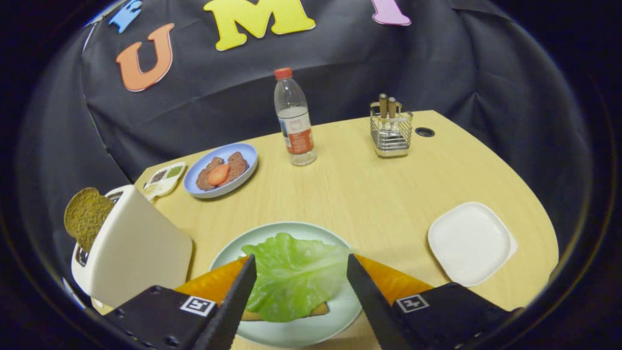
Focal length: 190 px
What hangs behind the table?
Dark fabric with colourful letters
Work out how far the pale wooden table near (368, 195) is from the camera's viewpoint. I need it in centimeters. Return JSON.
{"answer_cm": 33.2}
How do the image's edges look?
The edges are dark and curved, as if seen through a fisheye lens.
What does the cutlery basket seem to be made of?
Metal wire
